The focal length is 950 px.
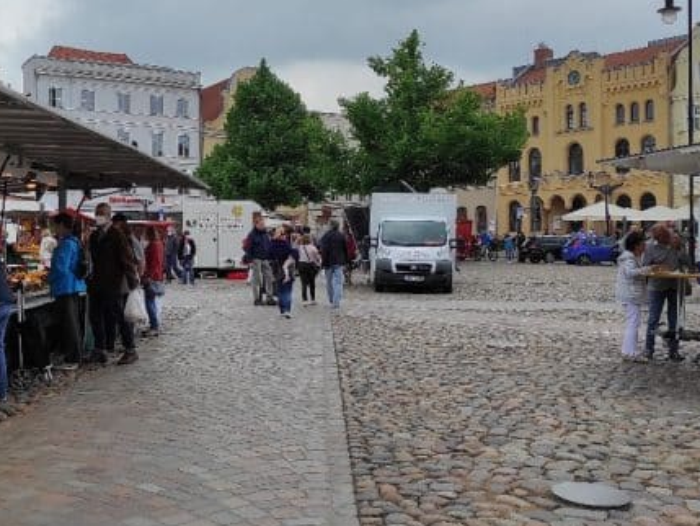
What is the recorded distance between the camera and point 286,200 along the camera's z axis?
181 feet

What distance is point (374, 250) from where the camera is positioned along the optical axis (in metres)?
25.9

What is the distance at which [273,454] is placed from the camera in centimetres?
664

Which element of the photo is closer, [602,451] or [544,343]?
[602,451]

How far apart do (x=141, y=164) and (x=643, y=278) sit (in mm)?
7320

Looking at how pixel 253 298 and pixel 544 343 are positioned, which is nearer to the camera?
pixel 544 343

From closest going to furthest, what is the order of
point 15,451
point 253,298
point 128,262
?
1. point 15,451
2. point 128,262
3. point 253,298

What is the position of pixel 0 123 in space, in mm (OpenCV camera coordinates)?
(-3552, -1423, 9435)

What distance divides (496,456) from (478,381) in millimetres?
3340

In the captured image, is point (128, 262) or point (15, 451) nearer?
point (15, 451)

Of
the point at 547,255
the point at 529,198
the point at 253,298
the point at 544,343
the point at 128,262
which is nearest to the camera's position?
the point at 128,262

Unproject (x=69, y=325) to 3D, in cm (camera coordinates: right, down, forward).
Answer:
(-319, 72, 1064)

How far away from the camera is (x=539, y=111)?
6988 centimetres

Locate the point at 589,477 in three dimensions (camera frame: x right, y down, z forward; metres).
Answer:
(1.56, 1.41, 6.47)

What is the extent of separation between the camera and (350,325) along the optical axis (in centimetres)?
1610

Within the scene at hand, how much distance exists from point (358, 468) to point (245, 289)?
1899cm

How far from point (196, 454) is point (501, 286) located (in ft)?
72.7

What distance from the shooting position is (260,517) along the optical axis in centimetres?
523

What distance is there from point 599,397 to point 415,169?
37.6 metres

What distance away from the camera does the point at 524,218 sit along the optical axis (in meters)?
70.0

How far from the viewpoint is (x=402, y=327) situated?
15.9m

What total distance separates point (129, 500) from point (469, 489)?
213 centimetres

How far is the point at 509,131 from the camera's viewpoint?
155 feet
